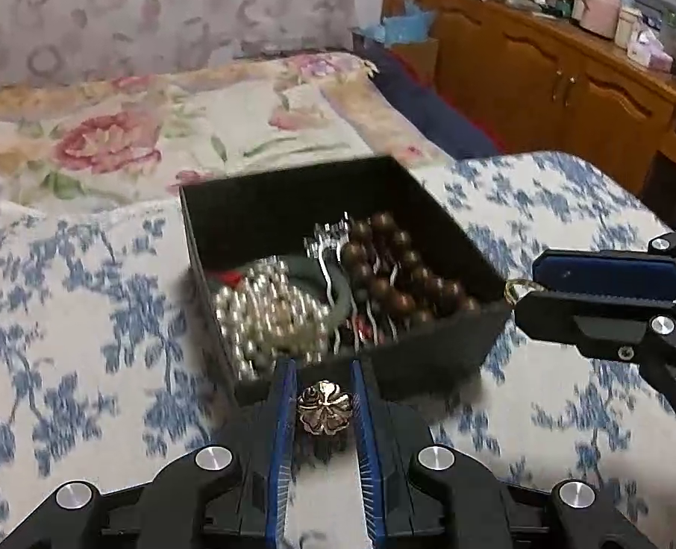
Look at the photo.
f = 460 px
**The surface at (350, 462) vs the surface at (295, 47), which is nearer the lens?**
The surface at (350, 462).

**Camera-to-surface at (298, 36) range (centimeters)?**
About 193 cm.

**In this picture, how far from the camera is the surface at (286, 48) (centimeters)?**
About 195 cm.

**What is the depth value of the surface at (18, 168) (centimeters)?**
About 79 cm.

**Is the surface at (654, 268) more distant from the camera than 5.2 cm? Reply YES or NO.**
YES.

